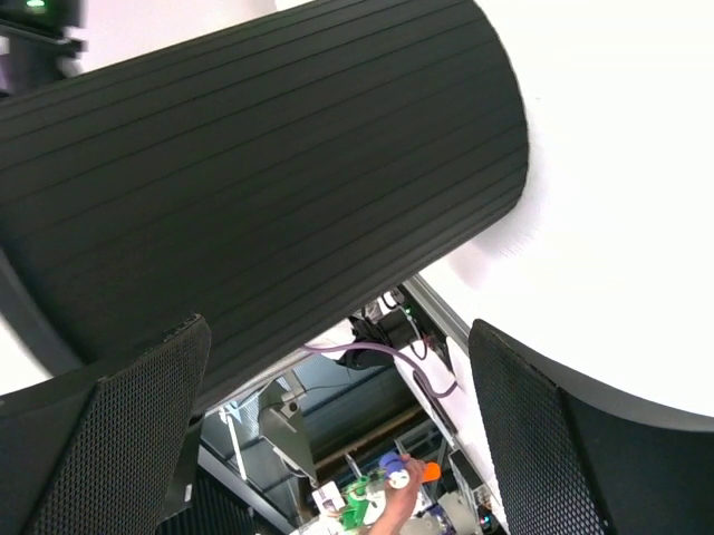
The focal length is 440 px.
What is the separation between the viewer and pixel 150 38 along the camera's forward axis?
2.053 ft

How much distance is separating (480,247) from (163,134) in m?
0.278

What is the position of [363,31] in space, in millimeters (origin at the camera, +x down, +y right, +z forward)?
(-126, 3, 225)

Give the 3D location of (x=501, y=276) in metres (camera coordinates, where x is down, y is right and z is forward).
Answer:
(0.002, 0.124, 0.376)

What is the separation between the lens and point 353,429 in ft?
16.133

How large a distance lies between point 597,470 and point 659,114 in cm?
16.3

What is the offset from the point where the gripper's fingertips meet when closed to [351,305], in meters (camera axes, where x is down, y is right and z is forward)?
(0.002, 0.003, 0.105)

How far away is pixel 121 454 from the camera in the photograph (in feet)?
0.309

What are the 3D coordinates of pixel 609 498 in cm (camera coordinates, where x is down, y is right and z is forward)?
(3.4, 3.8, 6.5)

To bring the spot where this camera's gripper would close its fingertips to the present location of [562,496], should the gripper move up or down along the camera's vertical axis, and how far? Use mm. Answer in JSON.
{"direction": "down", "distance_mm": 24}

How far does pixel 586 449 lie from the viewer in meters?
0.072

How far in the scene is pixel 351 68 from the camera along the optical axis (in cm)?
22.0

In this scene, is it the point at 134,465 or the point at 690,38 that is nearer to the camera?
the point at 134,465

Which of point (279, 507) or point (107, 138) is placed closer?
point (107, 138)

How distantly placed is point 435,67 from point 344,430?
5018 millimetres

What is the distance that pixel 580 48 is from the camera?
191 mm

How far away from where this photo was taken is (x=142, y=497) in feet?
0.340

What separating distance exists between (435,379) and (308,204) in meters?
0.687

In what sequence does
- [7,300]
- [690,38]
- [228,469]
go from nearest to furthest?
[690,38] < [7,300] < [228,469]

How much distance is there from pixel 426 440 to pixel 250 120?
124.82 inches

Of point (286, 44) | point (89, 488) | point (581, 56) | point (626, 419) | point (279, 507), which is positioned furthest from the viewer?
point (279, 507)

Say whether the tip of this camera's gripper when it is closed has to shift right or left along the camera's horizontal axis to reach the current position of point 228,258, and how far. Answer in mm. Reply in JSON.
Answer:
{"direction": "left", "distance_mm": 54}

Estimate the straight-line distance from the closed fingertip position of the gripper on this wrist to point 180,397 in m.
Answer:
0.054

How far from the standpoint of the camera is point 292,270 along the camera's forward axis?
21.8cm

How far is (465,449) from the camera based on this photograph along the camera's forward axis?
0.930m

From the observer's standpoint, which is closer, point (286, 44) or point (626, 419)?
point (626, 419)

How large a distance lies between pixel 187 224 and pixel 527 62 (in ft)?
0.621
